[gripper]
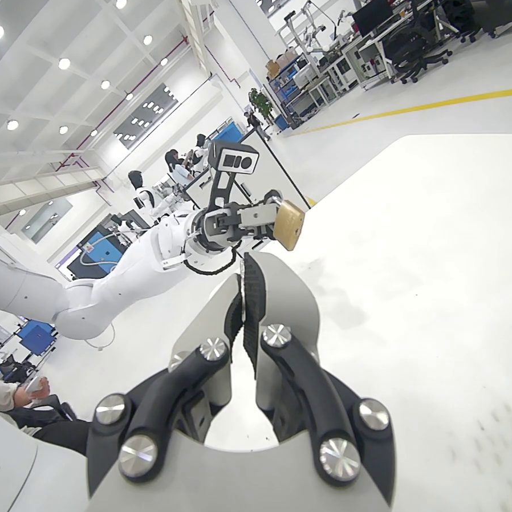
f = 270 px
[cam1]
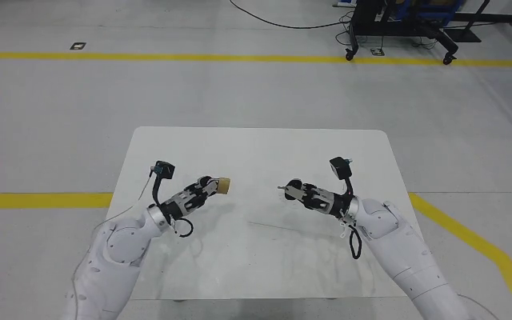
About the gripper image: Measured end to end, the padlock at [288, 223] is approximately 50mm.
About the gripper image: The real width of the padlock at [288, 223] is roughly 32mm.
